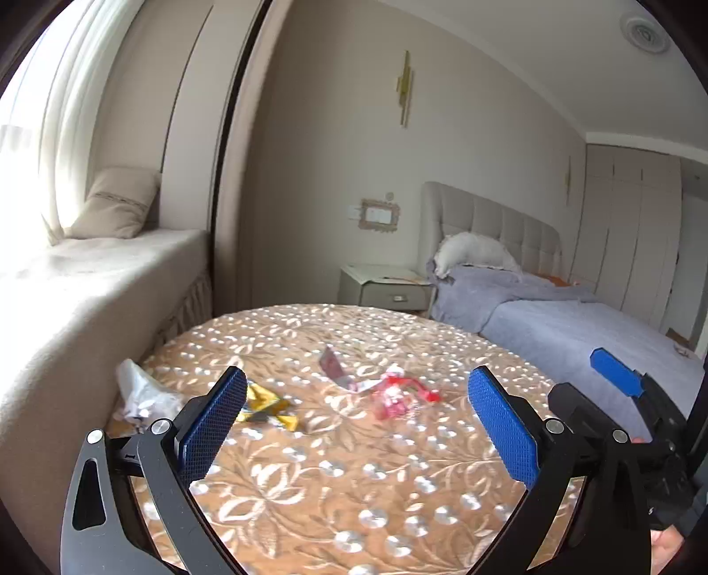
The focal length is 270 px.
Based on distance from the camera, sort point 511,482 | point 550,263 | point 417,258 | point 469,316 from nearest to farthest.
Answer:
point 511,482 < point 469,316 < point 417,258 < point 550,263

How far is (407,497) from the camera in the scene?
0.710 feet

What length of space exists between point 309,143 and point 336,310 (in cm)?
118.1

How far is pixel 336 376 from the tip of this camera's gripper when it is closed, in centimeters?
25.4

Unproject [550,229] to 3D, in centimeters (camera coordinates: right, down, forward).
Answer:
(203.4, -69.5, 224.9)

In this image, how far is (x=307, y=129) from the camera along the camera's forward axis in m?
1.352

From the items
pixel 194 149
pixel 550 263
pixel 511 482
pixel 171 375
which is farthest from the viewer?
pixel 550 263

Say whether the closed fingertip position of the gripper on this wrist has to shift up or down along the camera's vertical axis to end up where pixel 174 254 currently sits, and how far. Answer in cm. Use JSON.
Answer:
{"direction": "up", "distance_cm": 14.3}

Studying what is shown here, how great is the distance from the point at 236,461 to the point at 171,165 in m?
1.170

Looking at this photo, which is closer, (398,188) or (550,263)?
(398,188)

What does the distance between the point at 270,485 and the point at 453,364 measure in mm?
399

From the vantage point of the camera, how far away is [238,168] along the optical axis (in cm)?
89.7

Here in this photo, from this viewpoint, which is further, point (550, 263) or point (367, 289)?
point (550, 263)

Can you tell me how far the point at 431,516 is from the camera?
193mm

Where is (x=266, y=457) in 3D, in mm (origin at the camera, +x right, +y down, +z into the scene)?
(-95, 172, 243)

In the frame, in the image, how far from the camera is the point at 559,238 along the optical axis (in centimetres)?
234.2

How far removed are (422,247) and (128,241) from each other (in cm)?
162.1

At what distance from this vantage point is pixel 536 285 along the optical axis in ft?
5.210

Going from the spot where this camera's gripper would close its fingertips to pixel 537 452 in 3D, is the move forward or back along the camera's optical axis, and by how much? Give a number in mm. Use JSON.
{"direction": "back", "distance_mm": 76}

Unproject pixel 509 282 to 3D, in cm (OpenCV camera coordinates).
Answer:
(94.3, -8.0, 147.1)

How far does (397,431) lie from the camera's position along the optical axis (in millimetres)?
314

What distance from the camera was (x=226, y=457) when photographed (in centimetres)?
22.8

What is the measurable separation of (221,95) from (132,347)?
1.084 meters

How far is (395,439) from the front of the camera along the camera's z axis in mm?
299

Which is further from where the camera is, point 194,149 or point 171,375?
point 194,149

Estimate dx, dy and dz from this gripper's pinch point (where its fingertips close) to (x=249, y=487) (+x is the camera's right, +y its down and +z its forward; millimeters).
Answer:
(-102, 150, 70)

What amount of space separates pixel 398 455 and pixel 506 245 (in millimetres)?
2181
